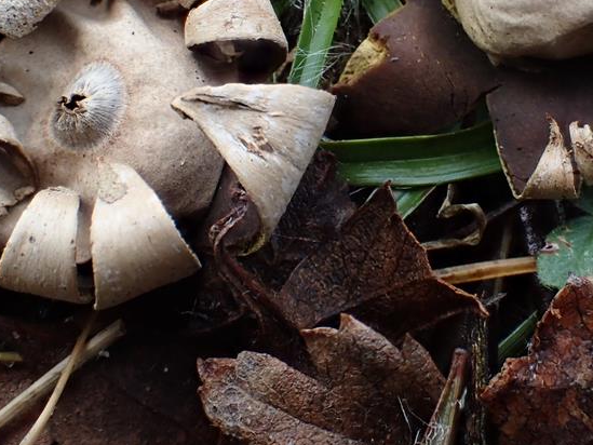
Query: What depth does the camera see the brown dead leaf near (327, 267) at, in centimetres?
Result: 18.8
